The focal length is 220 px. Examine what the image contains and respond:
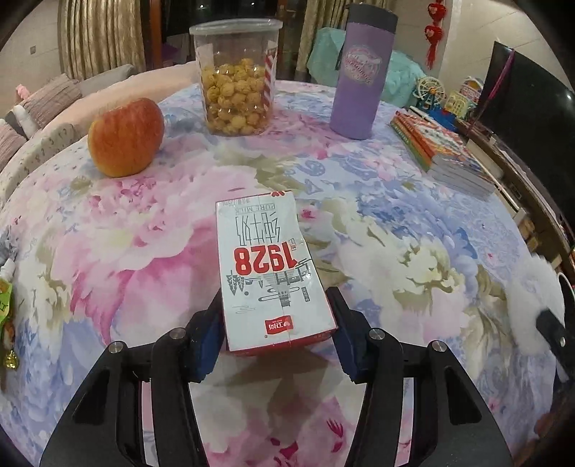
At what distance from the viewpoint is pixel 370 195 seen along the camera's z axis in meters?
0.189

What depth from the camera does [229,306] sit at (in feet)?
0.291

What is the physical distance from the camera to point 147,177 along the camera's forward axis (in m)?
0.186

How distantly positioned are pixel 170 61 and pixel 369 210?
3282 millimetres

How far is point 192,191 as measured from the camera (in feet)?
0.573

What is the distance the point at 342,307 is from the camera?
94 millimetres

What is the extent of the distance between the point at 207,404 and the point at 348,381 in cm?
7.4

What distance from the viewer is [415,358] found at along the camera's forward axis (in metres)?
0.061

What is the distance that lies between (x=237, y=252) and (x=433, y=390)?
0.330ft

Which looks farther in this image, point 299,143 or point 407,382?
point 299,143

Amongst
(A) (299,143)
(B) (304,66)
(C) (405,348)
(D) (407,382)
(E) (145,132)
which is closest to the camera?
(C) (405,348)

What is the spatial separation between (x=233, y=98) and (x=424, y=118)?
167.8 centimetres

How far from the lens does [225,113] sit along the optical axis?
228 millimetres

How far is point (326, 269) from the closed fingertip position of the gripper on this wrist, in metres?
0.035

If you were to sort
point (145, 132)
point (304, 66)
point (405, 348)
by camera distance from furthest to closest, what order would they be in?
point (304, 66), point (145, 132), point (405, 348)

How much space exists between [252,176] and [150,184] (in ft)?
0.316

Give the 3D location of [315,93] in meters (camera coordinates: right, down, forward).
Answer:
(0.081, -0.299, 0.391)

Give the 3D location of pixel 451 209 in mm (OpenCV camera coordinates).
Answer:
(203, -31, 197)

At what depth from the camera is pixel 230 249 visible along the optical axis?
0.105 metres

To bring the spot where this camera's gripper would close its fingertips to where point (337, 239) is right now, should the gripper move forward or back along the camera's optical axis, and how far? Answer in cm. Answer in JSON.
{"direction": "forward", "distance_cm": 2.1}

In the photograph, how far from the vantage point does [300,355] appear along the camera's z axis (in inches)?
4.09

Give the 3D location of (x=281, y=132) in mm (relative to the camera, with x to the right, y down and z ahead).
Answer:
(6, -131, 257)

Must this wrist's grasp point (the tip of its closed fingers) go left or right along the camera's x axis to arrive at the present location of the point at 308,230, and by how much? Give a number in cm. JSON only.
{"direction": "right", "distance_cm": 2.2}

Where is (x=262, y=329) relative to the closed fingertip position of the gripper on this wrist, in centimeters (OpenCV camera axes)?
(-0.5, 0.3, -4.7)

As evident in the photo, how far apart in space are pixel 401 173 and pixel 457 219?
8.7 cm

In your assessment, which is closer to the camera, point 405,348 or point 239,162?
point 405,348
